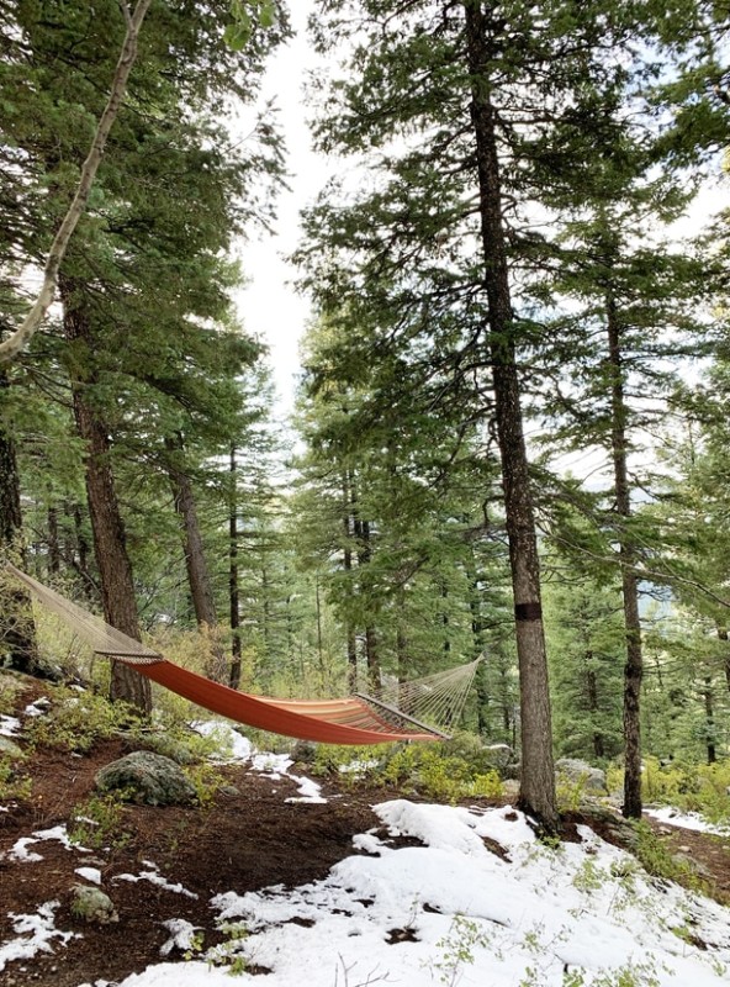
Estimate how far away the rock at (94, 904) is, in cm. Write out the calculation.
Opposite edges: (69, 904), (114, 904)
Physical size ≈ 18.9 cm
Size in the image = 114 - 69 = 45 px
Focal length ≈ 550 px
Distance from the camera = focal length * physical size / size in the image = 550 * 18.9 / 45 = 231.0 cm
